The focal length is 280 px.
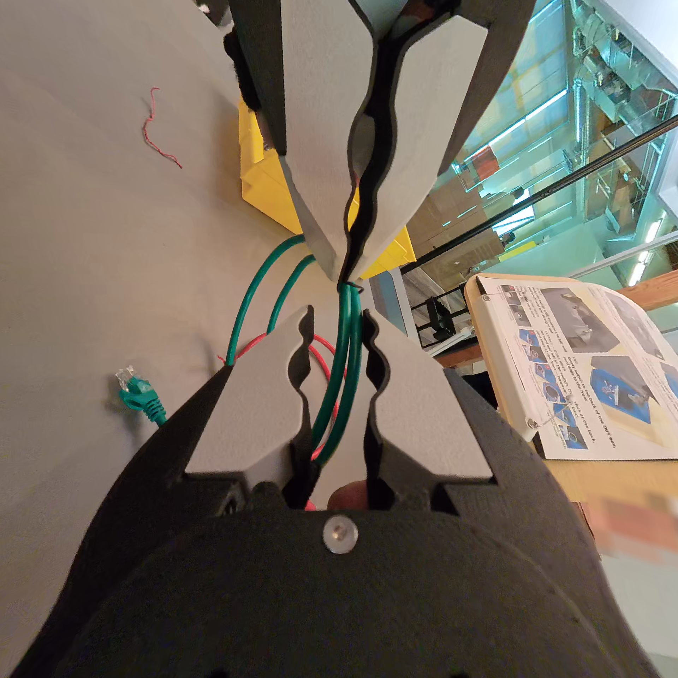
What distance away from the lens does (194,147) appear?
319 mm

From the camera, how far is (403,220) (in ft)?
0.384

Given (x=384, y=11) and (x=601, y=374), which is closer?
(x=384, y=11)

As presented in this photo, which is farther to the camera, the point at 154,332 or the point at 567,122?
the point at 567,122

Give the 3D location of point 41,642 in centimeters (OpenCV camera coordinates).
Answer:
(-4.3, 4.4, 4.1)

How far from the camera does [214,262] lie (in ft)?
0.926

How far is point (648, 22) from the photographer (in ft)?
7.657

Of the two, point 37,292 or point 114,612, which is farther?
point 37,292

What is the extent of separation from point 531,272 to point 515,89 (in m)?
2.879

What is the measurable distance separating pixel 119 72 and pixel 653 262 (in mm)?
5438

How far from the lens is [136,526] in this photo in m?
0.054

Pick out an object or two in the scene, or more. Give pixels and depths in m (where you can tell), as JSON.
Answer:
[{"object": "grey table", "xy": [91, 238], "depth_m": 0.204}, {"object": "green cord", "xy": [345, 352]}, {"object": "loose red thread", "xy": [145, 133]}, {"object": "wooden stand", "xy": [565, 480]}, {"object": "free green plug", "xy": [135, 392], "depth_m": 0.179}]

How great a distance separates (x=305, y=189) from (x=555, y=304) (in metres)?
0.506

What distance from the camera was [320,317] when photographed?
390mm

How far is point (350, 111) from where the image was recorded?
9.0 centimetres

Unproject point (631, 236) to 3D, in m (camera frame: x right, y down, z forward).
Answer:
(3.971, -1.391, 3.857)

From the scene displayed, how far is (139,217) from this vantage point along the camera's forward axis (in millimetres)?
239

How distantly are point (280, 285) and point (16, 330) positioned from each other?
227 millimetres
